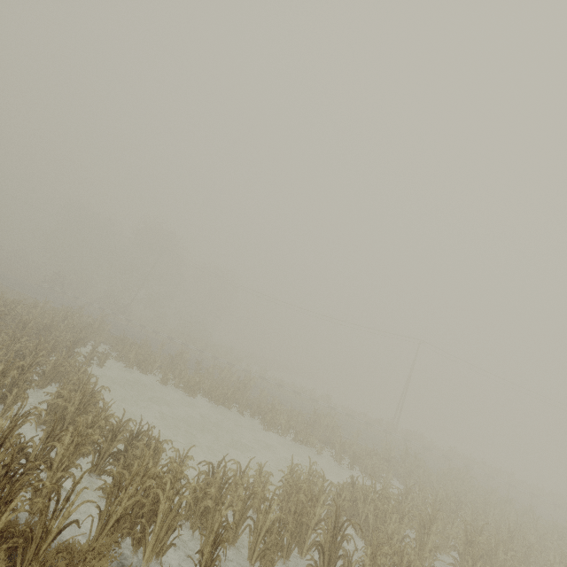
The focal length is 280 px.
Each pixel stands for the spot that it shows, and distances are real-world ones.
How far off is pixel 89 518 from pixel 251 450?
31.1ft

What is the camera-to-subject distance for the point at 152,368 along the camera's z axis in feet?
64.4

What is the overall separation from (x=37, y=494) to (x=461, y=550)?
12508mm

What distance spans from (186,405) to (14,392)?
10.8 meters

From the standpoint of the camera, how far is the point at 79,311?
23922mm

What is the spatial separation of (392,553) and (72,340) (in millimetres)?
16850

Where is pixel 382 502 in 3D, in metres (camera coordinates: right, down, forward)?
(3.59, 7.97, 10.30)

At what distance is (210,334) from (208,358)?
16.4m

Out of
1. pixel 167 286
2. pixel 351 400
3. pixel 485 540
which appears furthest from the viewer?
pixel 351 400

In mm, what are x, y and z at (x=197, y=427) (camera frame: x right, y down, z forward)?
(-4620, 7701, 15164)

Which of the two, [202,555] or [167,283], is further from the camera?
[167,283]

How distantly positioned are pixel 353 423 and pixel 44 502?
31.6m

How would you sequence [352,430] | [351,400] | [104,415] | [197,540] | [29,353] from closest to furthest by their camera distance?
1. [197,540]
2. [104,415]
3. [29,353]
4. [352,430]
5. [351,400]

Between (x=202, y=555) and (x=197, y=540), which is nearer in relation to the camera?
(x=202, y=555)

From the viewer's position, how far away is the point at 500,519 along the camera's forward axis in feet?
48.5

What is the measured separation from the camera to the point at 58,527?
4.61 m

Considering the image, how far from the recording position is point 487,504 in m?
15.0

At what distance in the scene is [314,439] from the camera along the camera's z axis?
17547 mm

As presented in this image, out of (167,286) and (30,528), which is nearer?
(30,528)
